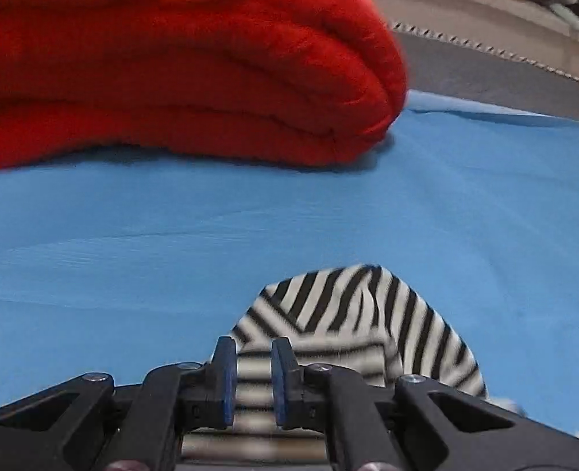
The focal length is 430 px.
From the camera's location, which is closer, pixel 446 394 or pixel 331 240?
pixel 446 394

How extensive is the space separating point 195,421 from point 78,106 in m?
0.30

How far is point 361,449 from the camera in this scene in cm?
6.6

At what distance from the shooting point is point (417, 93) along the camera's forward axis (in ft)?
1.85

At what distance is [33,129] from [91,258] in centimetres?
13.0

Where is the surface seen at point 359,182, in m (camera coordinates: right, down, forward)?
(0.069, -0.053, 0.413)

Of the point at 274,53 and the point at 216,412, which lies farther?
the point at 274,53

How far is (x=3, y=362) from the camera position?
0.23 m

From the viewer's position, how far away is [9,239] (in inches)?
11.68

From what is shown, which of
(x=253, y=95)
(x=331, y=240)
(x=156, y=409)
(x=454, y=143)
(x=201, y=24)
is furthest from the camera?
(x=454, y=143)

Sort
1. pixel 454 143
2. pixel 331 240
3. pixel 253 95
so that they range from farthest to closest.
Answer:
pixel 454 143, pixel 331 240, pixel 253 95

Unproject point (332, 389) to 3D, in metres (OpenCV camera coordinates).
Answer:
(0.010, 0.035, 0.093)

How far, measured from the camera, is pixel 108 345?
258 mm

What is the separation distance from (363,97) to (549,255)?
0.852ft

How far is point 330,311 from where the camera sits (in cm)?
30.0

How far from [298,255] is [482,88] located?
501 mm

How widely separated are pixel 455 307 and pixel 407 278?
47 mm

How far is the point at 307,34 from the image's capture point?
0.27 metres

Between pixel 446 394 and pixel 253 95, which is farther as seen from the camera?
pixel 253 95

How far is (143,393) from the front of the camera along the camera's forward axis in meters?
0.09

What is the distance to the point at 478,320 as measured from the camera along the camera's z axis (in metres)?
0.32

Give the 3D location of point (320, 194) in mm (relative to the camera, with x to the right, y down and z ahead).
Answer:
(28, -38, 391)

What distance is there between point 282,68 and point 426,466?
0.863 feet
